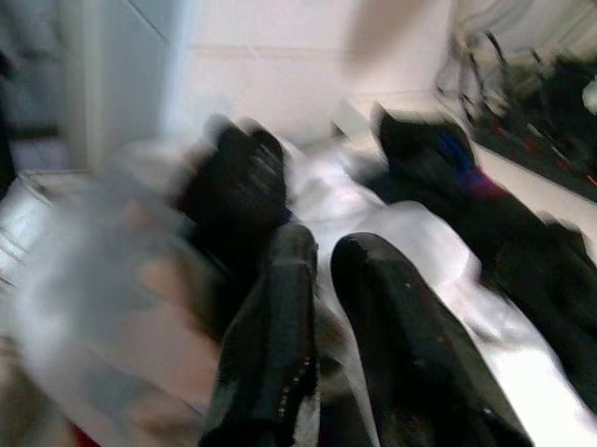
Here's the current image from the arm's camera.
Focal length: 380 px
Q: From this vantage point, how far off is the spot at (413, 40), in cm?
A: 40.3 cm.
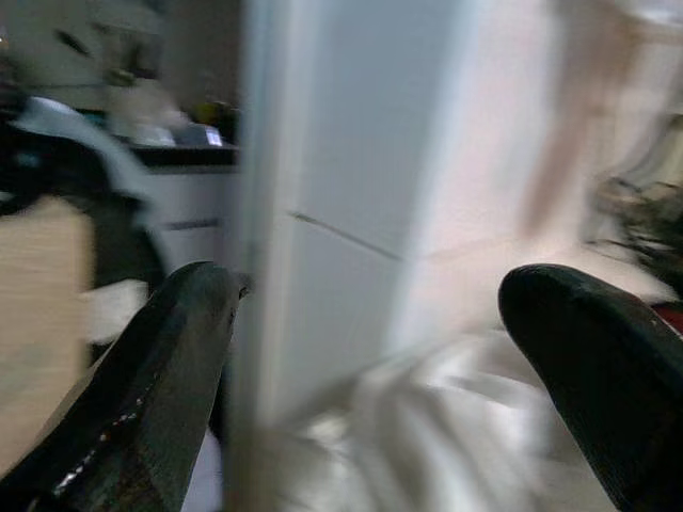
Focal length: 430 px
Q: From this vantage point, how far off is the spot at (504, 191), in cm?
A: 39.1 cm.
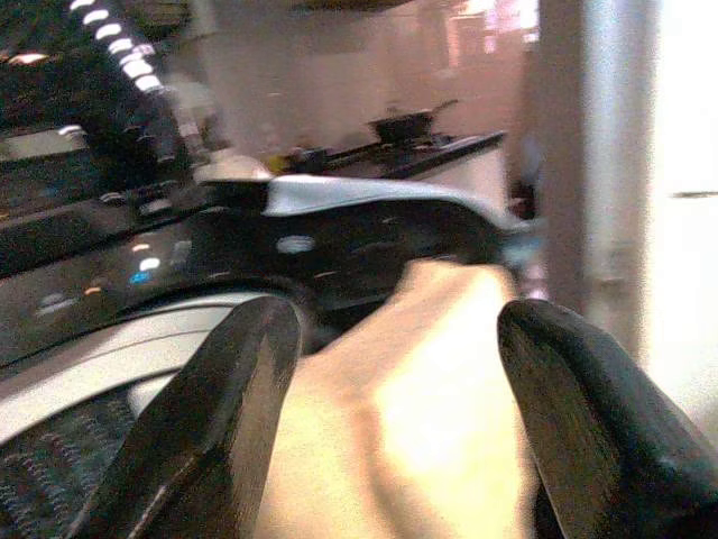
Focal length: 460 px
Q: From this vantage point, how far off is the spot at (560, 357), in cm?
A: 7.3 cm.
